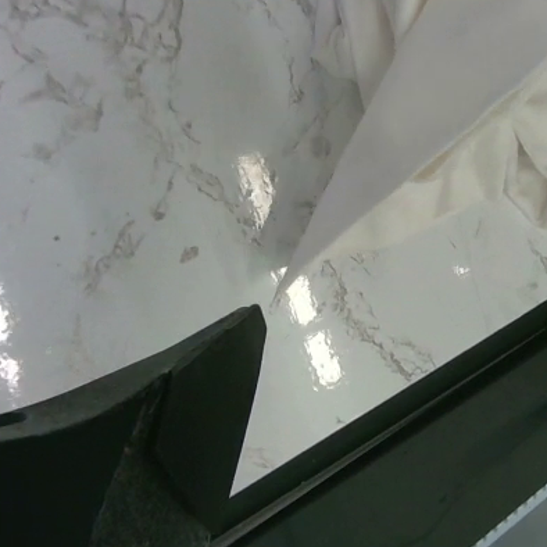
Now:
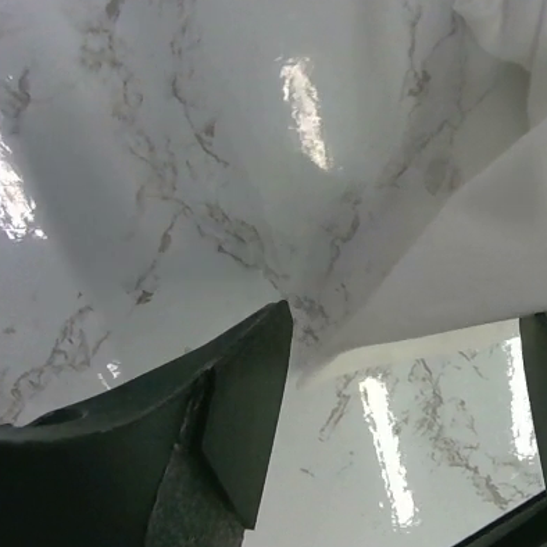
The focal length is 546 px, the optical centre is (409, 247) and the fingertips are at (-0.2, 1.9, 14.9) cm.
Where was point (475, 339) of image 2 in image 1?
[361, 247]
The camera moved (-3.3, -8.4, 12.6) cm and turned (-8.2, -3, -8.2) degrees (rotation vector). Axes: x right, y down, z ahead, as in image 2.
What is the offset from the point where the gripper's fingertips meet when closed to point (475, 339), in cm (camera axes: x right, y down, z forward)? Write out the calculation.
Same point in image 1: (361, 247)
Lens distortion: small
Without the rotation = (361, 247) rotated by (8.2, 3, 8.2) degrees = (395, 164)
Shift in y = 164 - 339 = -175 px
Pixels from centre = 164 - 247 = -83 px
Depth = (focal length * move down - pixels from centre * move ahead) / shift = (546 * (-8.4) - (-83) * 12.6) / (-175) = (-4586.4 - (-1045.8)) / (-175) = -3540.6 / (-175) = 20.2 cm
Right of the camera = (x - centre x) * depth / focal length = (475 - 409) * 20.2 / 546 = 2.4 cm
Down from the camera = (y - centre y) * depth / focal length = (339 - 247) * 20.2 / 546 = 3.4 cm
Offset = (right, down, depth) - fingertips = (2.4, 3.4, 20.2) - (-0.2, 1.9, 14.9) = (2.6, 1.5, 5.3) cm
If I closed now, would that point be between the fingertips? no
